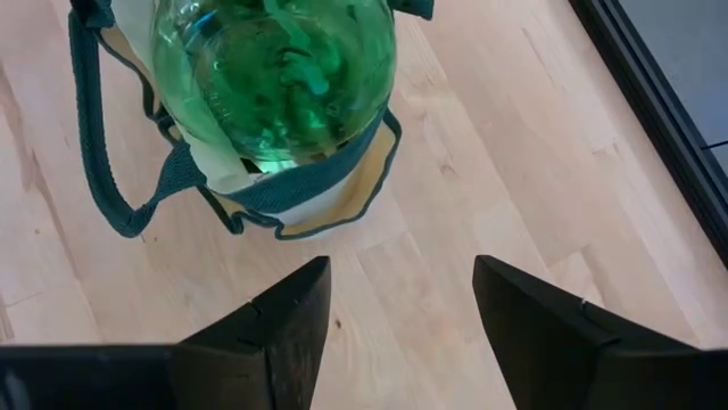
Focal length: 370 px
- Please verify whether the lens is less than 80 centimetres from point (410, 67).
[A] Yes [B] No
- A
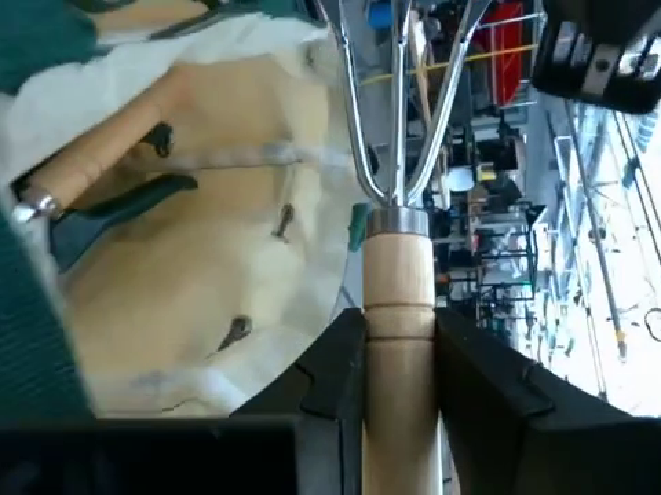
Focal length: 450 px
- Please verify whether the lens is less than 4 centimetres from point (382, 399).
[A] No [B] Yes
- A
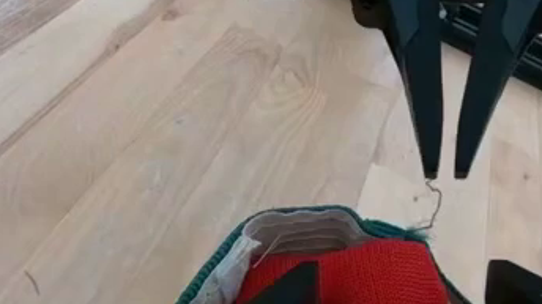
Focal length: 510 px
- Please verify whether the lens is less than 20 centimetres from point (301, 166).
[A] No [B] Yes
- A
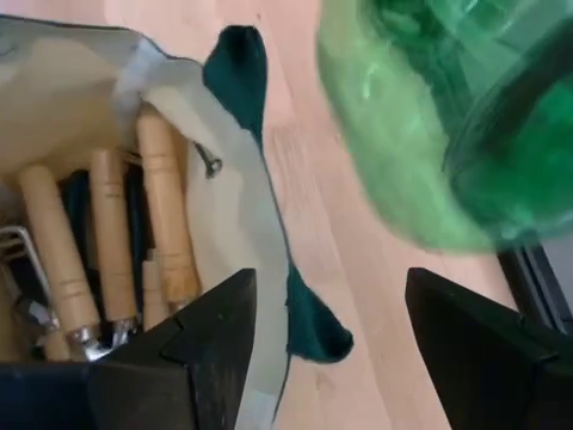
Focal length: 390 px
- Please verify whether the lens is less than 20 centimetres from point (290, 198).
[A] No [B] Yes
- A
